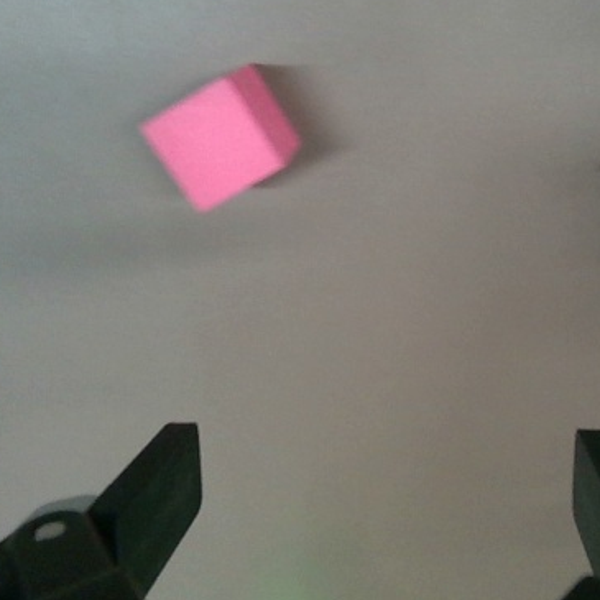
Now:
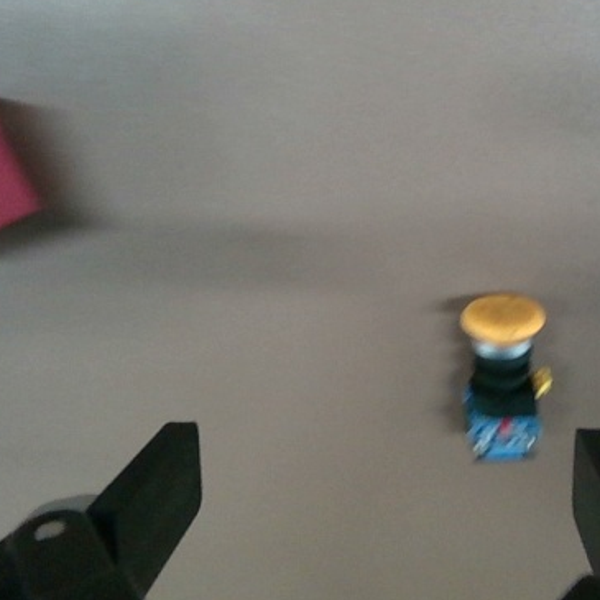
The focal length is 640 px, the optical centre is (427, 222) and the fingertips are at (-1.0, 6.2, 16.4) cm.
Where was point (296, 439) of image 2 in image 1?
[504, 289]
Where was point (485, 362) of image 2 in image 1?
out of view
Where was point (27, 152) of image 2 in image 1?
[289, 102]
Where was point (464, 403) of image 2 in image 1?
out of view
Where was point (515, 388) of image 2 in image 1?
out of view
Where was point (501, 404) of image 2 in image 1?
out of view
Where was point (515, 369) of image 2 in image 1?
out of view
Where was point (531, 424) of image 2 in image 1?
out of view
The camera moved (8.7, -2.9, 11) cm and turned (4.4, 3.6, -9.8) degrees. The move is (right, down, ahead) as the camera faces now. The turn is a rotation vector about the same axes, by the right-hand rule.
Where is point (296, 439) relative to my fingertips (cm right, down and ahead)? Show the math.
In image 1: (504, 289)
Lens distortion: small
With the camera's turn undone = (504, 289) rotated by (-4.4, -3.6, 9.8) degrees = (447, 347)
Shift in x = 447 - 296 = 151 px
Pixels from centre = 447 - 427 = 20 px
Depth = (focal length * move right - pixels from centre * move ahead) / shift = (640 * 8.7 - 20 * 11) / 151 = (5568 - 220) / 151 = 5348 / 151 = 35.4 cm
Right of the camera = (x - centre x) * depth / focal length = (296 - 427) * 35.4 / 640 = -7.2 cm
Down from the camera = (y - centre y) * depth / focal length = (439 - 222) * 35.4 / 640 = 12.0 cm
Offset = (right, down, depth) - fingertips = (-7.2, 12.0, 35.4) - (-1.0, 6.2, 16.4) = (-6.2, 5.8, 19.0) cm
Between the fingers? no
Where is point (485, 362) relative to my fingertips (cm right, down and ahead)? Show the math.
In image 1: out of view, so can't triangulate
Depth ~ 30.6 cm
Right of the camera = (x - centre x) * depth / focal length = (485 - 427) * 30.6 / 640 = 2.8 cm
Down from the camera = (y - centre y) * depth / focal length = (362 - 222) * 30.6 / 640 = 6.7 cm
Offset = (right, down, depth) - fingertips = (2.8, 6.7, 30.6) - (-1.0, 6.2, 16.4) = (3.8, 0.5, 14.2) cm
Between the fingers? no
